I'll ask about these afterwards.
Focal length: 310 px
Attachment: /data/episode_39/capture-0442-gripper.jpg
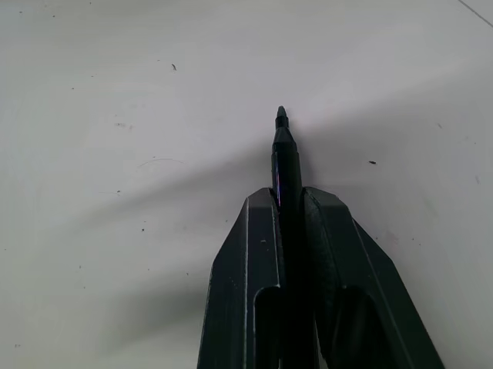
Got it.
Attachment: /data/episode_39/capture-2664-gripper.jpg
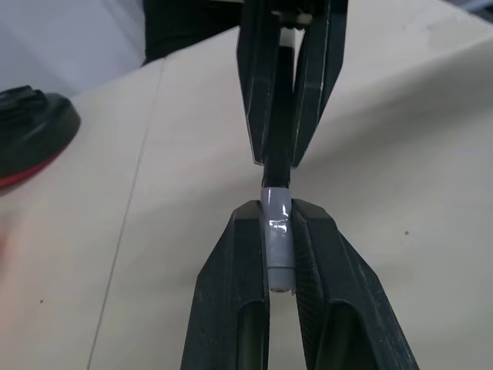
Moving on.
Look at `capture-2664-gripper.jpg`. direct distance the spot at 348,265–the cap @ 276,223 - 1.1 inches
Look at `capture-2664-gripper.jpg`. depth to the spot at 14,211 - 14.9 inches
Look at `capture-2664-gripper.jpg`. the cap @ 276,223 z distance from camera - 3.5 inches
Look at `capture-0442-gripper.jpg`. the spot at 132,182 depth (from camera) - 4.3 inches
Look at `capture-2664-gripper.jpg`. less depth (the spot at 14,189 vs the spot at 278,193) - the spot at 278,193
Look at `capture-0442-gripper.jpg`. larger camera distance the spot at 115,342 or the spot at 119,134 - the spot at 119,134
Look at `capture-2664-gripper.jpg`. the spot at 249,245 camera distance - 2.8 inches
